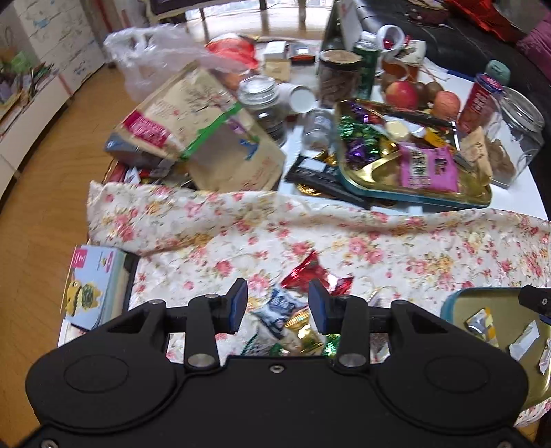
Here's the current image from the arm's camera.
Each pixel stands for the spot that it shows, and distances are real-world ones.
The distance separating the point at (161, 212) and the point at (409, 362) is roughly 35.4 centimeters.
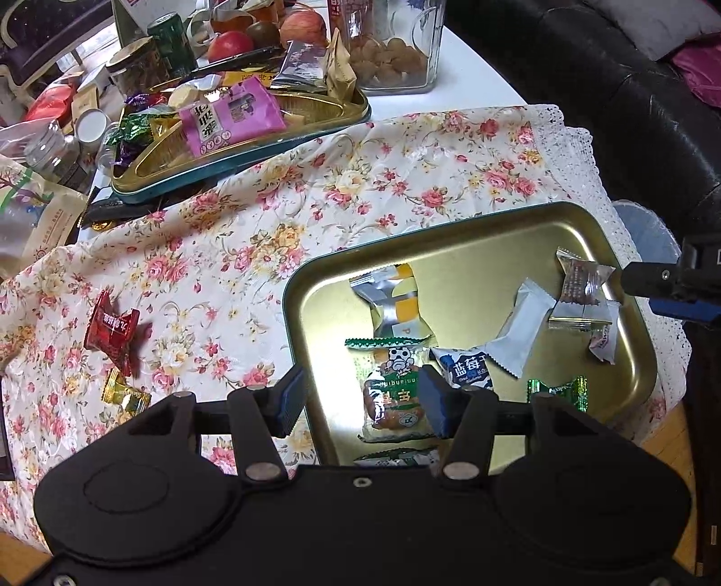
The distance separating the point at (320, 93) and the point at (588, 81) is roughly 61.3 centimeters.
